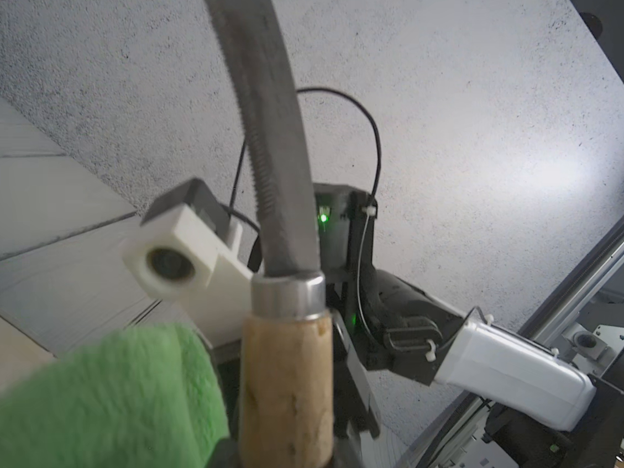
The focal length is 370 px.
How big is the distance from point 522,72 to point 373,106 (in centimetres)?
25.1

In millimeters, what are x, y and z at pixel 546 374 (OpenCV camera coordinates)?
(198, 113, 343)

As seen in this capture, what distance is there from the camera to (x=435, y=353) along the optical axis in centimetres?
28.6

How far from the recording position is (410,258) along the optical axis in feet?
2.159

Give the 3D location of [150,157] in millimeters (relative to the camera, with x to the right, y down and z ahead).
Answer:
(-244, -106, 532)

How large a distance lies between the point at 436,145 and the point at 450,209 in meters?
0.105

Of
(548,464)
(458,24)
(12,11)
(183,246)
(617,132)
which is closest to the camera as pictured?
(183,246)

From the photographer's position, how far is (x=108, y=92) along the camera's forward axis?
1.652 ft

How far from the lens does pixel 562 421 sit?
1.176 feet

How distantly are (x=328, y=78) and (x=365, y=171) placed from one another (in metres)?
0.145

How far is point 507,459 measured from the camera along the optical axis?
36.9 centimetres

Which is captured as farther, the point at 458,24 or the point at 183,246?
the point at 458,24

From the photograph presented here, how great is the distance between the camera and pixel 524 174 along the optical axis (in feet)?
2.208

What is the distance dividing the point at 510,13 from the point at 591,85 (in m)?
0.186

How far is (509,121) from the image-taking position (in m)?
0.650

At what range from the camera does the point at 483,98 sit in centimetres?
63.4

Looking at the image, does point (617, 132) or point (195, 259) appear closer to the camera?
point (195, 259)

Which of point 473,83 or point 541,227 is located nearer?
point 473,83

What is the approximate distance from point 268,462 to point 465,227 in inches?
25.85

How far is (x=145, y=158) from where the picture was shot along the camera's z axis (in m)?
0.532

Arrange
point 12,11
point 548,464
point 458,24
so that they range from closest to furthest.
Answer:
point 548,464, point 12,11, point 458,24

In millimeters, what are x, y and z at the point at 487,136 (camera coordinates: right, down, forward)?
(283, -149, 646)

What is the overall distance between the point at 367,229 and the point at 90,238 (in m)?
0.461
